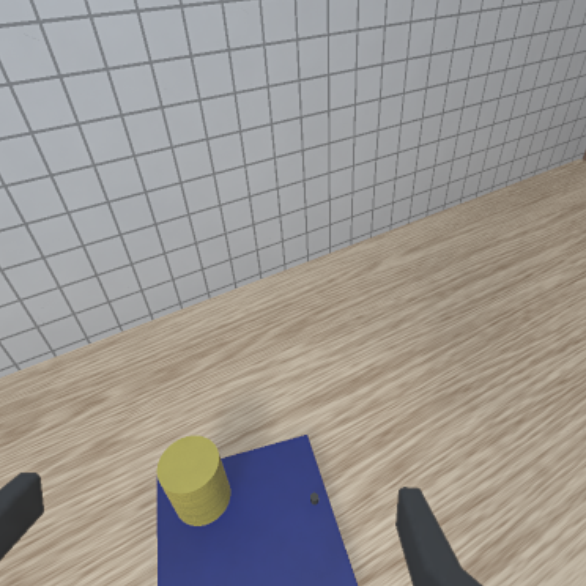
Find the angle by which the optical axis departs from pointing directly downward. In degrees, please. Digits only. 51
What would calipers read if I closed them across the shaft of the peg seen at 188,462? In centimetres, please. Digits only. 4.7
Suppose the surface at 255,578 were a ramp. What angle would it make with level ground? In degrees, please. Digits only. 0
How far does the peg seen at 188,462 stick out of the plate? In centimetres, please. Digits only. 5.6
